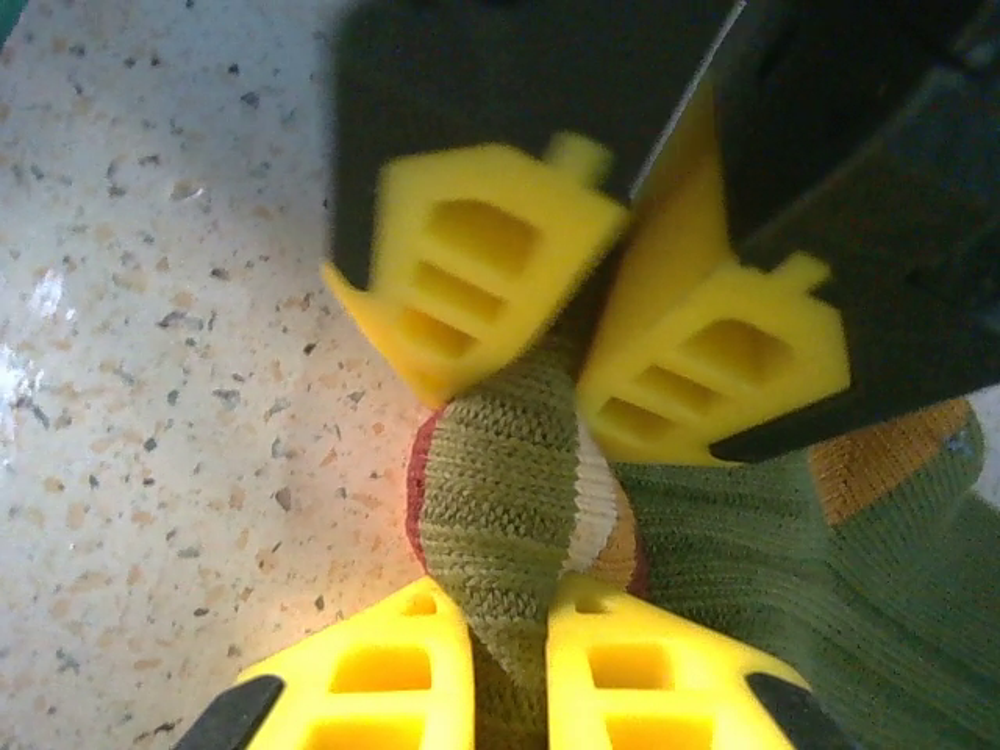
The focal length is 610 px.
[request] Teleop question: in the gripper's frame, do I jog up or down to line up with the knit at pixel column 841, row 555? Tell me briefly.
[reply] You'd move down.
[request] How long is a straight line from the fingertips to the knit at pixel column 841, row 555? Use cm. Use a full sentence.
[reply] The gap from the gripper tips to the knit at pixel column 841, row 555 is around 8.2 cm.
